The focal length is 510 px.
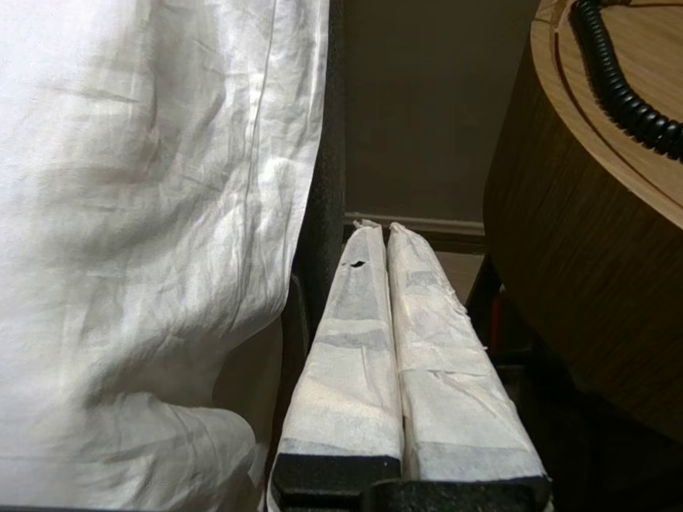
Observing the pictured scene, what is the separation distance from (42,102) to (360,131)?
604mm

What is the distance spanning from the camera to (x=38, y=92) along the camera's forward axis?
0.196 metres

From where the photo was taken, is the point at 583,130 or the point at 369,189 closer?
the point at 583,130

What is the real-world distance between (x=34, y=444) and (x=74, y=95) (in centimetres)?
13.2

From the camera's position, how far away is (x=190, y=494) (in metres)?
0.222

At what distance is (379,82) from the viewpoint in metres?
0.690

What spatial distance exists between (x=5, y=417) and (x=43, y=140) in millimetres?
101

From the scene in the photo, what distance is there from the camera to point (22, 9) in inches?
8.04

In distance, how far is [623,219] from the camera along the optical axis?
0.262 meters

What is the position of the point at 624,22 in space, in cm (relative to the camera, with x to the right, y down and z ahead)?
(19.3, -15.9, 34.5)

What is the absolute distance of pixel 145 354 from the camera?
0.201 meters

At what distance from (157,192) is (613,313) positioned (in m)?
0.261

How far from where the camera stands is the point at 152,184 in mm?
224

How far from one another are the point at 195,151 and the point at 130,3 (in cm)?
6.9

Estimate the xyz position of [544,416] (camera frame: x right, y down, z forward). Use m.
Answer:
(0.316, 0.249, 0.781)

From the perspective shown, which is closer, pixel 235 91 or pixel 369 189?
pixel 235 91

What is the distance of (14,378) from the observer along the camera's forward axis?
0.167 meters

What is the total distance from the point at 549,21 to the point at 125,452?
1.153 feet

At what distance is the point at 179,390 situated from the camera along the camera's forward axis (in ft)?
0.791

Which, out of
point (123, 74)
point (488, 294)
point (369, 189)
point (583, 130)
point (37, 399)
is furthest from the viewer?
point (369, 189)

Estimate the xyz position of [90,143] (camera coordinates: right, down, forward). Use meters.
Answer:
(-0.099, -0.045, 0.200)

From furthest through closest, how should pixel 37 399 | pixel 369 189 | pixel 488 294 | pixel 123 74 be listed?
pixel 369 189 → pixel 488 294 → pixel 123 74 → pixel 37 399

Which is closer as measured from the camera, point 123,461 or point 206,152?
point 123,461
